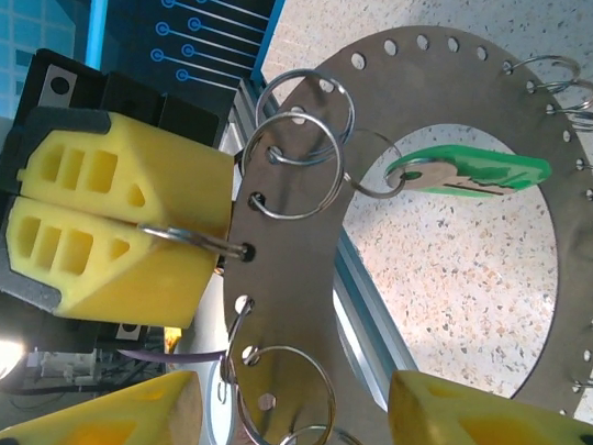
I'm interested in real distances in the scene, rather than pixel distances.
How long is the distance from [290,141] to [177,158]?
0.026m

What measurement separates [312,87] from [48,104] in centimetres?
10.1

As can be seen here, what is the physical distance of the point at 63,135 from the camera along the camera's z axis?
0.109 metres

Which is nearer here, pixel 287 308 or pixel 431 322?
pixel 287 308

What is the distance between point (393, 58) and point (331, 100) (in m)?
0.022

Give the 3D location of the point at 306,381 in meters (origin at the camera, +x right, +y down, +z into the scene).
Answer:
(0.002, 0.036, 0.096)

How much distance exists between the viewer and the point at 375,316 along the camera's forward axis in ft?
0.963

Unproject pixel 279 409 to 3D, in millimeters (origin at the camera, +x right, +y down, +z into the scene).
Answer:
(-4, 41, 93)

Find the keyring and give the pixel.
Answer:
(303, 284)

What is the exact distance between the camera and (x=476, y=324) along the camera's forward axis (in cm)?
21.6

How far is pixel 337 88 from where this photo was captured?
103 millimetres

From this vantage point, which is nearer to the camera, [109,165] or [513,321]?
[109,165]

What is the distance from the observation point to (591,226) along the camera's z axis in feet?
0.527

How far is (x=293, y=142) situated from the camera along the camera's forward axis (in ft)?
0.321

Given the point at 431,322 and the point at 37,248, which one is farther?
the point at 431,322

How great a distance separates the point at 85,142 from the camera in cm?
10.2

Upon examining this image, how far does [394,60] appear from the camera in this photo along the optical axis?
0.111 metres

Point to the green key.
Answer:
(473, 171)

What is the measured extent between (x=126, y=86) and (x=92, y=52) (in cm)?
49.7
